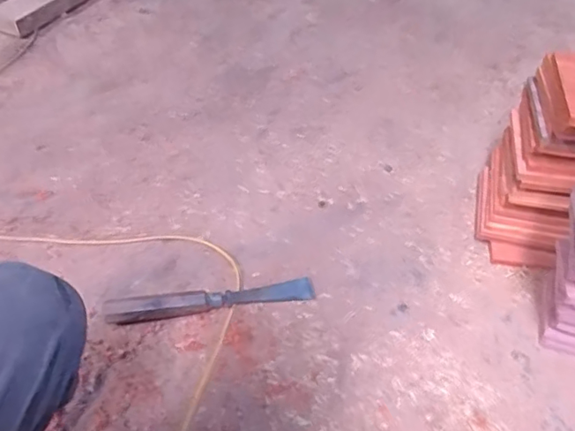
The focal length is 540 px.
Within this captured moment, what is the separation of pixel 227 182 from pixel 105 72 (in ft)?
1.46

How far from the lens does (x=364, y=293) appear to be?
0.78 meters

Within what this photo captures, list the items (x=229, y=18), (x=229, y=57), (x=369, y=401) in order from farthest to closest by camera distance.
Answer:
(x=229, y=18), (x=229, y=57), (x=369, y=401)

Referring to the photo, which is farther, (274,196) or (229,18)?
(229,18)

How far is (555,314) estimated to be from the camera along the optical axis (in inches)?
26.71

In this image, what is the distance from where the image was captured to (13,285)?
426 millimetres

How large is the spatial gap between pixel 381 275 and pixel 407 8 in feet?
2.96

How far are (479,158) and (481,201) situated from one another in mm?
145

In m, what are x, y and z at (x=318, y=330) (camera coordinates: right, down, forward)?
(0.043, 0.157, 0.733)

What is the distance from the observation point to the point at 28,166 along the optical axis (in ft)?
3.18

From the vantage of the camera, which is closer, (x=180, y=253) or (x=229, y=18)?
(x=180, y=253)

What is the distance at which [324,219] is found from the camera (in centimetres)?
89.4

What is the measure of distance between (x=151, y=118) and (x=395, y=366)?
0.67 m

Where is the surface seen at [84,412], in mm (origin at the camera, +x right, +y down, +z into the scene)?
(-250, 241, 660)

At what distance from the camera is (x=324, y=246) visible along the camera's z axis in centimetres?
84.1

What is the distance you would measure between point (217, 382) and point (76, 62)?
0.85 metres

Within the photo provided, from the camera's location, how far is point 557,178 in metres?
0.73

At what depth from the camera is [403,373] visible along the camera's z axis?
69.6 centimetres

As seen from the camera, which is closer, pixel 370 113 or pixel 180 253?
pixel 180 253

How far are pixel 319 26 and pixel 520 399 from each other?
3.202 feet

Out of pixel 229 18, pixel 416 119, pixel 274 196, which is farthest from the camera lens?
pixel 229 18

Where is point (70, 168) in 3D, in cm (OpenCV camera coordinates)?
(-39.2, -8.5, 97.2)

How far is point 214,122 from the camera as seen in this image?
1.06 meters
